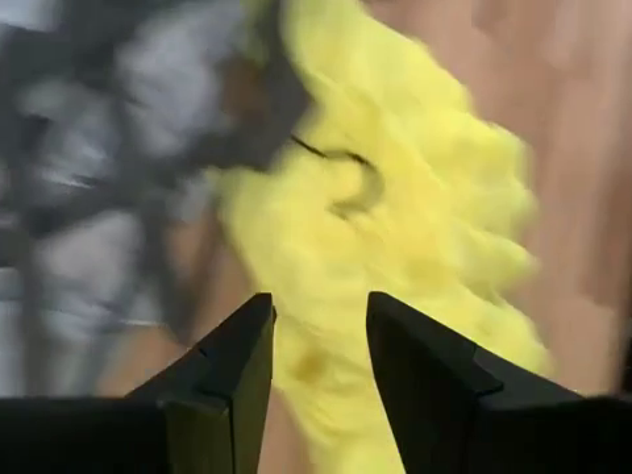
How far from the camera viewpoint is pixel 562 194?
435 mm

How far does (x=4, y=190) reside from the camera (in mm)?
273

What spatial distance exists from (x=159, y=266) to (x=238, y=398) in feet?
0.89

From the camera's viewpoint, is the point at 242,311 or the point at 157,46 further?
the point at 157,46

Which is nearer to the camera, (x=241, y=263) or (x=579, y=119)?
(x=241, y=263)

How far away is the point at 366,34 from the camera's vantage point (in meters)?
0.37

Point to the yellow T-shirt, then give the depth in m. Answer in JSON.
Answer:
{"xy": [387, 198], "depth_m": 0.355}

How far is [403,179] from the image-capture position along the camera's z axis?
35.8cm

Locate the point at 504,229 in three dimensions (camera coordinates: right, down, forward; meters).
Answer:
(0.175, -0.007, 0.410)

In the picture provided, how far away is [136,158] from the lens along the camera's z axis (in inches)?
11.87

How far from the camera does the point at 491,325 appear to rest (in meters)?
0.36

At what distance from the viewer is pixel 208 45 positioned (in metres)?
0.33

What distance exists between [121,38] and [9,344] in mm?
225

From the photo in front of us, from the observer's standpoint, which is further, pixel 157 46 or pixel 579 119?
pixel 579 119

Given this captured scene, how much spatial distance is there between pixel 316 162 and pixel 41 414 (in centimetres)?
32.7

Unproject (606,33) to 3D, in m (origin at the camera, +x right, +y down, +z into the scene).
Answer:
(0.306, -0.216, 0.474)

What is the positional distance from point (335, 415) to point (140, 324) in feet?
0.51

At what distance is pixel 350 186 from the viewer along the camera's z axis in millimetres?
354
